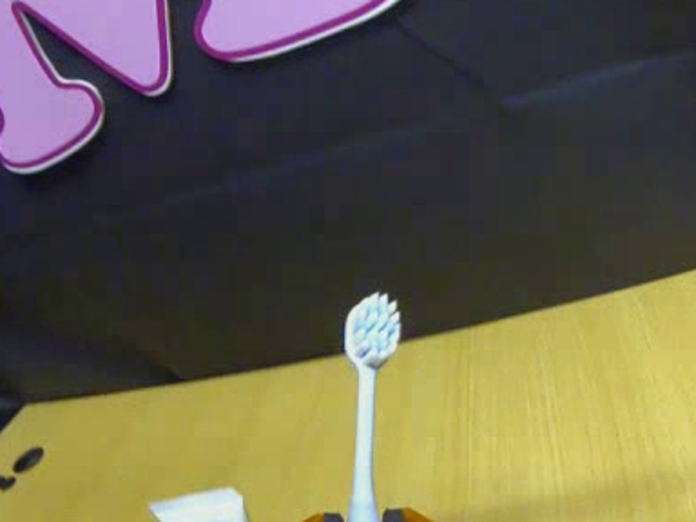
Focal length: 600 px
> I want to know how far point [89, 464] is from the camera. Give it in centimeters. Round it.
About 57 cm.
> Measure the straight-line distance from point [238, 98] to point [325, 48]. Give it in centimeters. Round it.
Looks like 8 cm.
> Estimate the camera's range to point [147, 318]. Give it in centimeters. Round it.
About 56 cm from the camera.
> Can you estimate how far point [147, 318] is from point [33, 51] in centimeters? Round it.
My estimate is 31 cm.
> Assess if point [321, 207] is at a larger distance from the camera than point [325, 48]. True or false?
True.
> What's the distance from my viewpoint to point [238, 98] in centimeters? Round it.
About 40 cm.
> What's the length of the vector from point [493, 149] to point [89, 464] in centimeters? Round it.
I'd say 55 cm.
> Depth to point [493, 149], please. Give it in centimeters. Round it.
41 cm or so.
